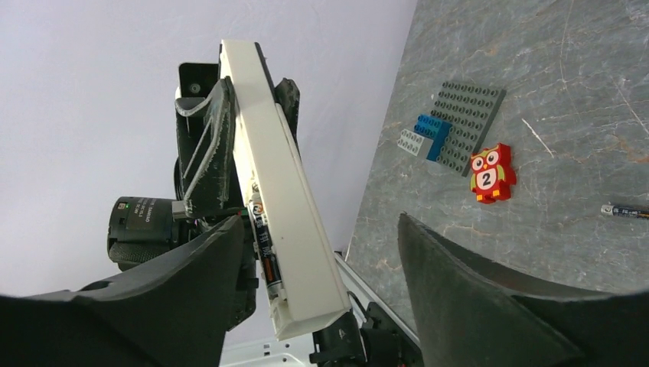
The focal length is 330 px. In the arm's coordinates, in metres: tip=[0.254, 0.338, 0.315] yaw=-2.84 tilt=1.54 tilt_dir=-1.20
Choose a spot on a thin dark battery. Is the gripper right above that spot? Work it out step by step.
Thin dark battery: at (256, 206)
Spot straight below the gripper: (319, 222)
Gap right in the picture ≈ -0.001 m
Gap up in the picture ≈ 0.001 m
Picture right, in the arm's axes = (cos(yaw), sin(yaw)) = (cos(-2.84), sin(-2.84)) = (-0.955, -0.297)
Picture up, in the arm's axes = (-sin(yaw), cos(yaw)) = (0.297, -0.955)
Move = gap right × picture right + gap up × picture up = -0.001 × (-0.955, -0.297) + 0.001 × (0.297, -0.955) = (0.001, -0.001) m
Goal = tip + move = (0.254, 0.338) + (0.001, -0.001) = (0.255, 0.337) m
Distance to move = √(0.001² + (-0.001)²) = 0.001 m
Lined up (within 0.02 m)? 0.001 < 0.02, so yes
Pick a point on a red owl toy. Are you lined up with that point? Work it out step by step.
Red owl toy: at (494, 176)
Spot straight below the gripper: (319, 222)
Gap right in the picture ≈ -0.087 m (measured parallel to the ground, though from here the point appears right of the landing spot)
Gap up in the picture ≈ 0.171 m
Picture right, in the arm's axes = (cos(yaw), sin(yaw)) = (cos(-2.84), sin(-2.84)) = (-0.955, -0.297)
Picture up, in the arm's axes = (-sin(yaw), cos(yaw)) = (0.297, -0.955)
Move = gap right × picture right + gap up × picture up = -0.087 × (-0.955, -0.297) + 0.171 × (0.297, -0.955) = (0.134, -0.137) m
Goal = tip + move = (0.254, 0.338) + (0.134, -0.137) = (0.388, 0.201) m
Distance to move = √(0.134² + (-0.137)²) = 0.192 m
Lined up (within 0.02 m)? 0.192 ≥ 0.02, so no
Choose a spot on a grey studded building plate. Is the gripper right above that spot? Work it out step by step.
Grey studded building plate: at (467, 102)
Spot straight below the gripper: (319, 222)
Gap right in the picture ≈ -0.090 m (measured parallel to the ground, though from here the point appears right of the landing spot)
Gap up in the picture ≈ 0.311 m
Picture right, in the arm's axes = (cos(yaw), sin(yaw)) = (cos(-2.84), sin(-2.84)) = (-0.955, -0.297)
Picture up, in the arm's axes = (-sin(yaw), cos(yaw)) = (0.297, -0.955)
Move = gap right × picture right + gap up × picture up = -0.090 × (-0.955, -0.297) + 0.311 × (0.297, -0.955) = (0.178, -0.270) m
Goal = tip + move = (0.254, 0.338) + (0.178, -0.270) = (0.432, 0.068) m
Distance to move = √(0.178² + (-0.270)²) = 0.323 m
Lined up (within 0.02 m)? 0.323 ≥ 0.02, so no
